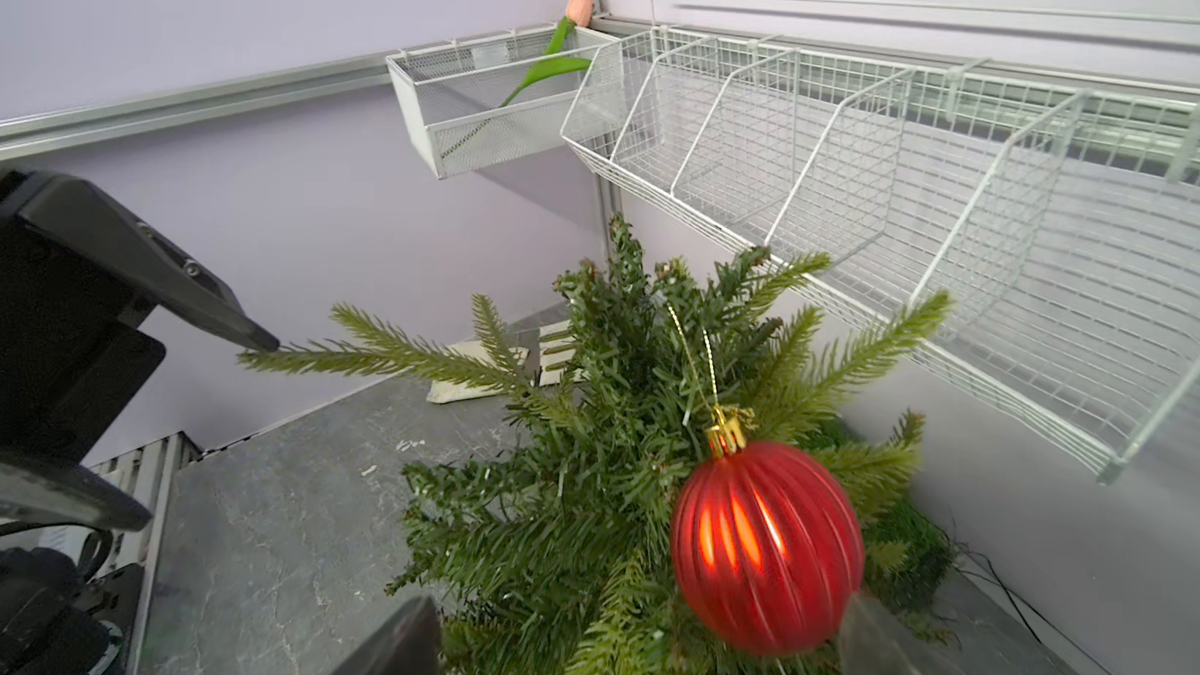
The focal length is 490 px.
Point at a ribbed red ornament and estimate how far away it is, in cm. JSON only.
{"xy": [765, 529], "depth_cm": 13.1}
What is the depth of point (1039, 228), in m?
0.330
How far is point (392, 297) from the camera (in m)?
0.754
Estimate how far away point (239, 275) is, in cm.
63.9
